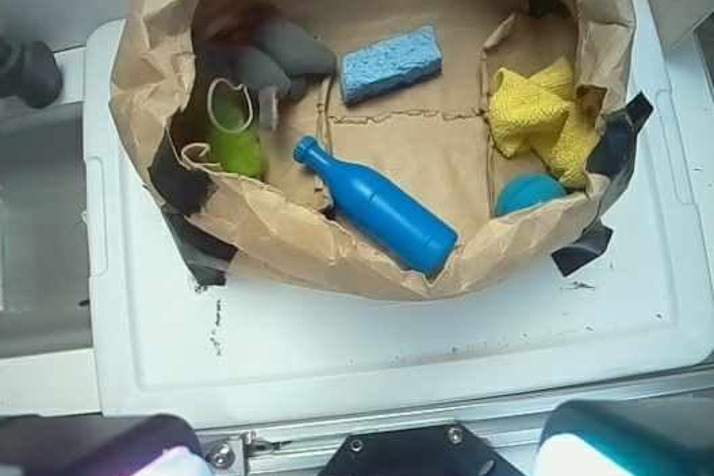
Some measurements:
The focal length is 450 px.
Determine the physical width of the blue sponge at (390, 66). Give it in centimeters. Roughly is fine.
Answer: 3 centimeters.
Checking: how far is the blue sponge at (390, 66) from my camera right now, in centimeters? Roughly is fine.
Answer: 28 centimeters.
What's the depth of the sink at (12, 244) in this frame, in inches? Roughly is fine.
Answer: 12 inches.
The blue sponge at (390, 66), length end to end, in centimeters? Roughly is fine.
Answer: 7 centimeters.
